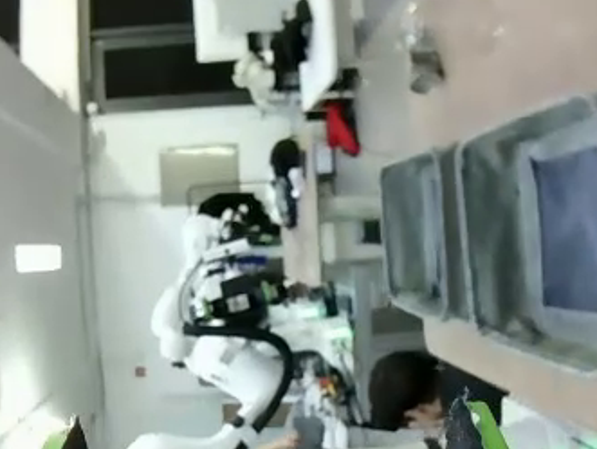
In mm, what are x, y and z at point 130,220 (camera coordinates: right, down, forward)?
(-1588, -41, 6160)

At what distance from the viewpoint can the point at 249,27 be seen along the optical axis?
533.5 cm

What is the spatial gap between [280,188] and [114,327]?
12.304ft

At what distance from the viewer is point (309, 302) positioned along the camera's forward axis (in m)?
2.955

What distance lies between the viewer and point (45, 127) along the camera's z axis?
4.967 m

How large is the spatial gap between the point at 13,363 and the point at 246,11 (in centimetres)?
330.8

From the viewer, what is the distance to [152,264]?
614.5 cm

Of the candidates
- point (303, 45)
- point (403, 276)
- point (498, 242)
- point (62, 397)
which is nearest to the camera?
point (498, 242)

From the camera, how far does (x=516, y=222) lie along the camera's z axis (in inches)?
28.70

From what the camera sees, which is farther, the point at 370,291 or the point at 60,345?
the point at 60,345

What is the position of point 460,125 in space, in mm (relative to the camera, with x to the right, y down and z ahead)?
(237, -145, 941)

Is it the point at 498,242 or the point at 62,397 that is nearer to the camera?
the point at 498,242

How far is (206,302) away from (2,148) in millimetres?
3444

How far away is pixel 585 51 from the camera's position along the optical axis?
1.917ft

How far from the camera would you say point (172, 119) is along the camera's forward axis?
631.9cm

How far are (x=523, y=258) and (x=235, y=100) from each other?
5.897 metres

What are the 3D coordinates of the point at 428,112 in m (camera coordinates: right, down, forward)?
(0.216, -0.185, 1.075)

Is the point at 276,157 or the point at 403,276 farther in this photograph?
the point at 276,157

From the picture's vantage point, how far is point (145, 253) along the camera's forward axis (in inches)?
241.92

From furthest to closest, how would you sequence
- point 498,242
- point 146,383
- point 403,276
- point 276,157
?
1. point 146,383
2. point 276,157
3. point 403,276
4. point 498,242

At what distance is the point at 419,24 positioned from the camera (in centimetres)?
89.9

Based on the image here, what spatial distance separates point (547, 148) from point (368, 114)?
4628mm

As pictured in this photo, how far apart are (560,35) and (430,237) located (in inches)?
19.25
